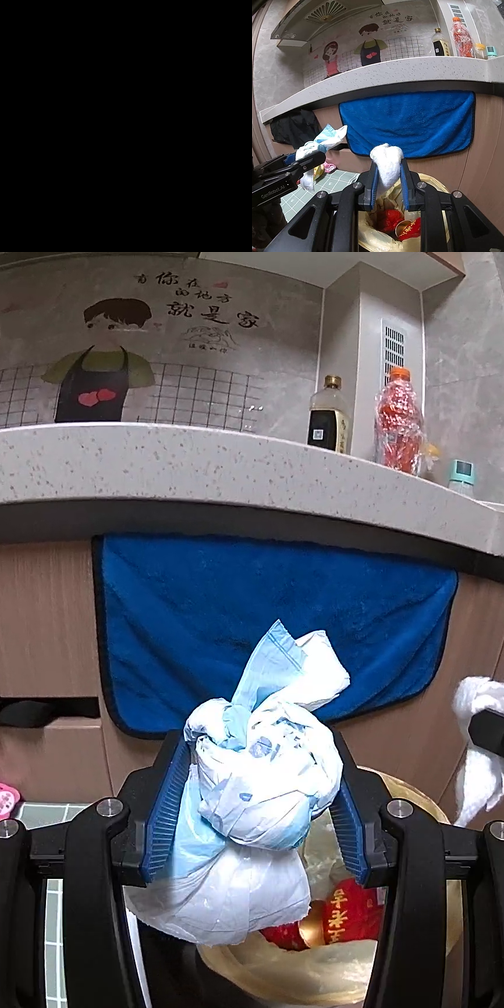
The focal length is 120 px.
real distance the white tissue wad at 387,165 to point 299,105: 17.0 inches
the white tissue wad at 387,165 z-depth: 3.8 inches
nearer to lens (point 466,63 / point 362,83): point 466,63
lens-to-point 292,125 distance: 18.0 inches
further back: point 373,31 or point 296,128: point 373,31
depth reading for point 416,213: 10.8 inches
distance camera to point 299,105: 14.8 inches
